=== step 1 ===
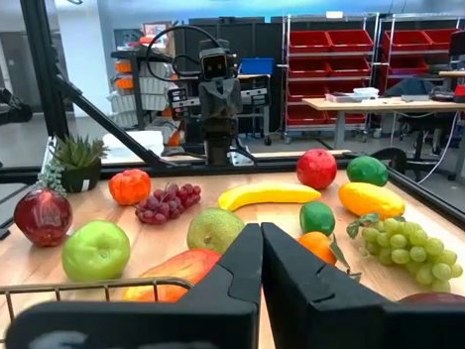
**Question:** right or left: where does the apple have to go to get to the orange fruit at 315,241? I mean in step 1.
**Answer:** right

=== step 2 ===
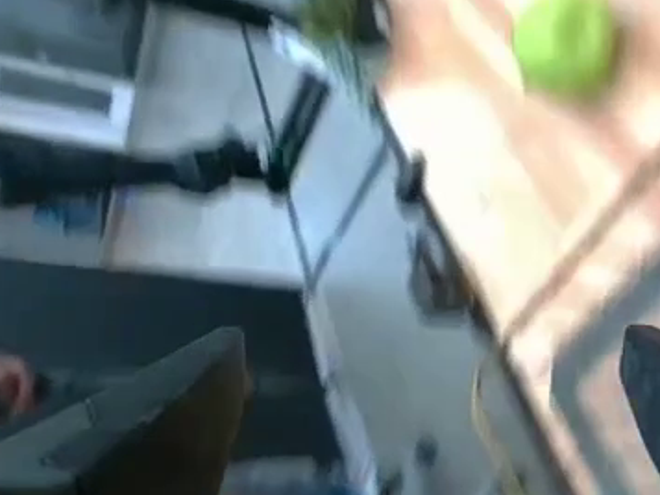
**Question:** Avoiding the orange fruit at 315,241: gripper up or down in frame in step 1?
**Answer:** up

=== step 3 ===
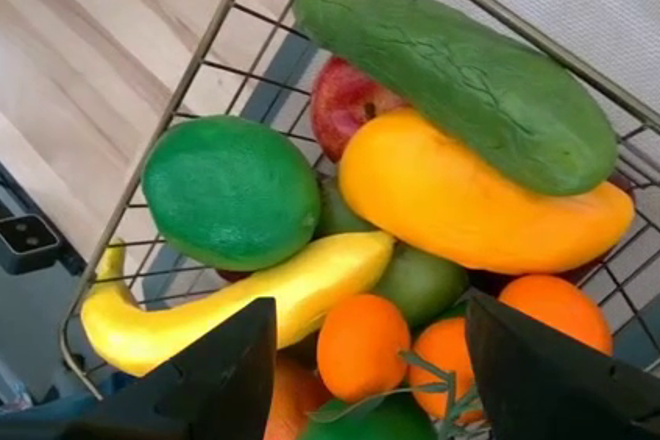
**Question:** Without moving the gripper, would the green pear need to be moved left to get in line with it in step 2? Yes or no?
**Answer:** yes

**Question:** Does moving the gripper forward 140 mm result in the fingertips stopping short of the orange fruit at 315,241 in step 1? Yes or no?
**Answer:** yes

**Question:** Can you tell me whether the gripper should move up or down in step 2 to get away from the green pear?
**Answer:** down

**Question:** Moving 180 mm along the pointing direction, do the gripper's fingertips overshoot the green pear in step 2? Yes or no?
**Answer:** no

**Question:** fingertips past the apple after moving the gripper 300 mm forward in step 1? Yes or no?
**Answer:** yes

